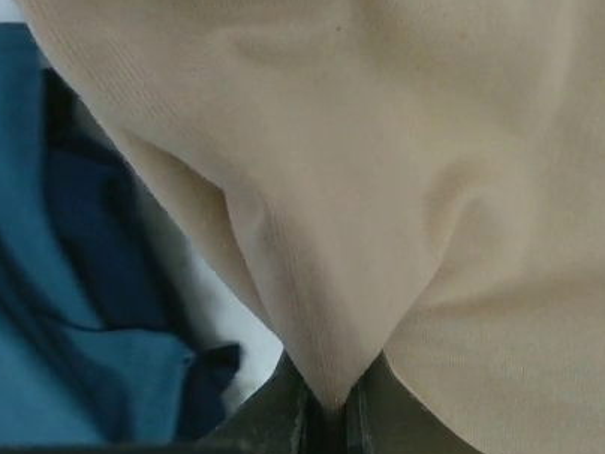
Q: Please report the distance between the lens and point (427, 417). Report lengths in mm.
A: 84mm.
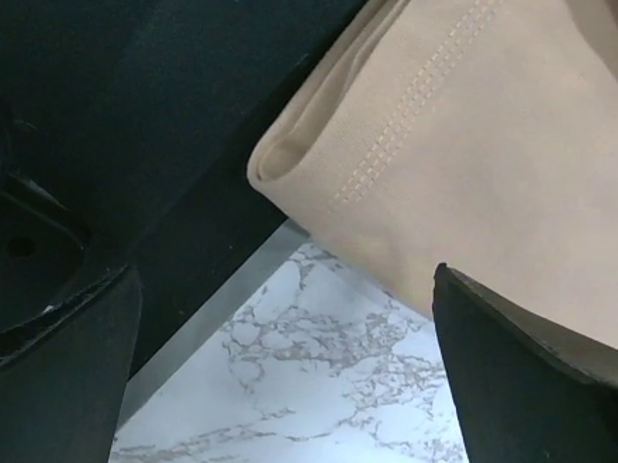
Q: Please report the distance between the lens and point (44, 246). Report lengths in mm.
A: 137mm.
